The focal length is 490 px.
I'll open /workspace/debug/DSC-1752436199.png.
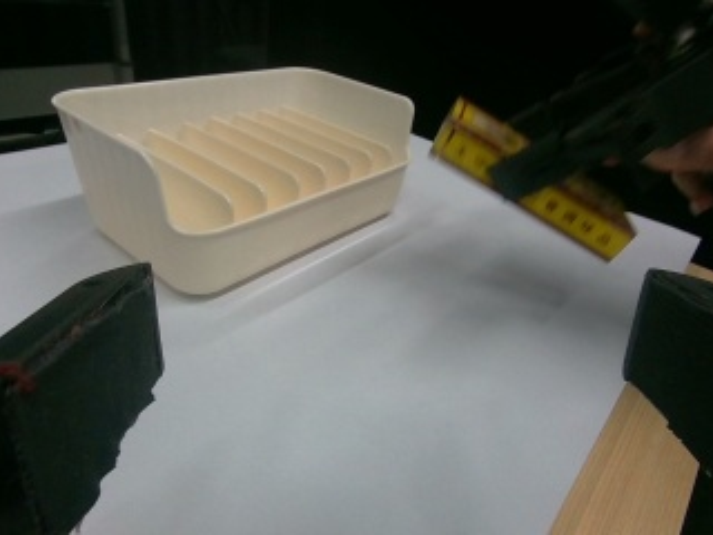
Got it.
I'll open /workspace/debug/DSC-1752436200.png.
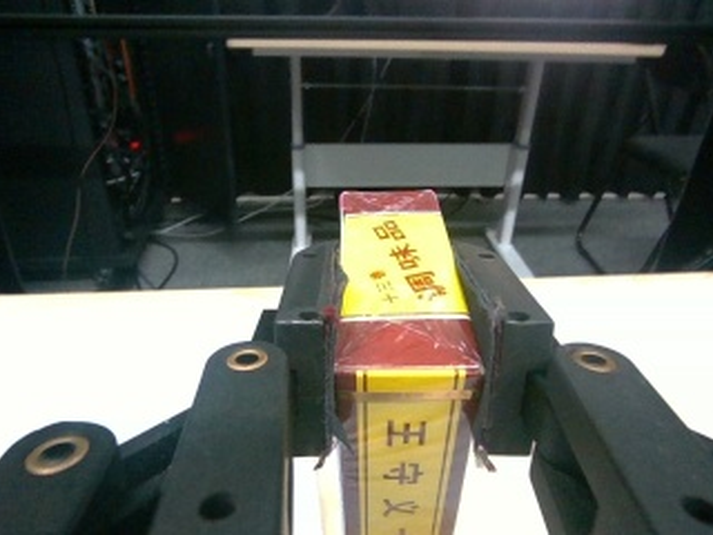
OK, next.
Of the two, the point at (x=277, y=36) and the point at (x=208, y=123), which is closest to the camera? point at (x=277, y=36)
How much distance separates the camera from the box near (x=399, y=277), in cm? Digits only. 8.6
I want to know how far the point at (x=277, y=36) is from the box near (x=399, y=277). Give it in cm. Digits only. 99.9
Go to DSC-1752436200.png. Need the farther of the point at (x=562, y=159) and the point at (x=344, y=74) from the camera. point at (x=562, y=159)
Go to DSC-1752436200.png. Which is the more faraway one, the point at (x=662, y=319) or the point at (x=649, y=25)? point at (x=649, y=25)
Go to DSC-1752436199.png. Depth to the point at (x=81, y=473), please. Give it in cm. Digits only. 6.4
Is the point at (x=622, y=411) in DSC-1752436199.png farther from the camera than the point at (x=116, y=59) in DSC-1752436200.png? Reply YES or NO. NO
